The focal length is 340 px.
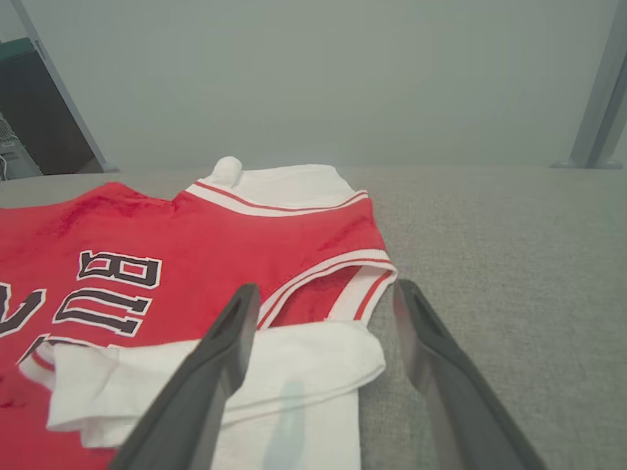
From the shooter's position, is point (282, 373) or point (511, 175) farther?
point (511, 175)

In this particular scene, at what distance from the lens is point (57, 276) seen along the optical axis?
0.740 ft

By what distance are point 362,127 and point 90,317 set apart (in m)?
0.52

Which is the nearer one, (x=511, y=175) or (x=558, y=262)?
(x=558, y=262)

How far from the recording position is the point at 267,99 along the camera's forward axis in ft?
2.02

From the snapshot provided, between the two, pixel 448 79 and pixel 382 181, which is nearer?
pixel 382 181

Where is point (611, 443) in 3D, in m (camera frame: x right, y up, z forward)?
(0.112, -0.078, 0.113)

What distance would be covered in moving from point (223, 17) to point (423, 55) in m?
0.31

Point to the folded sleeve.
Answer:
(267,371)

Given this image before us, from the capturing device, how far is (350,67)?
552 mm

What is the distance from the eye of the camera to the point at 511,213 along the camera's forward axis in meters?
0.24

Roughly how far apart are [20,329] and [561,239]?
337 mm

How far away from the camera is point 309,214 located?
0.832 ft

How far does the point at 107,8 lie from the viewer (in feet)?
1.82

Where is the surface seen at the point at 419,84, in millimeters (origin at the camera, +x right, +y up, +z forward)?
(167, 236, 539)

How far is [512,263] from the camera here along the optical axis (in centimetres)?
19.7

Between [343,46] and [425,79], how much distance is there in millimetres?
136

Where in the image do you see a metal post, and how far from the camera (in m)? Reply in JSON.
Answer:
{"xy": [615, 77], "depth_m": 0.467}

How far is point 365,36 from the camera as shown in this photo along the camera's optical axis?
1.706ft
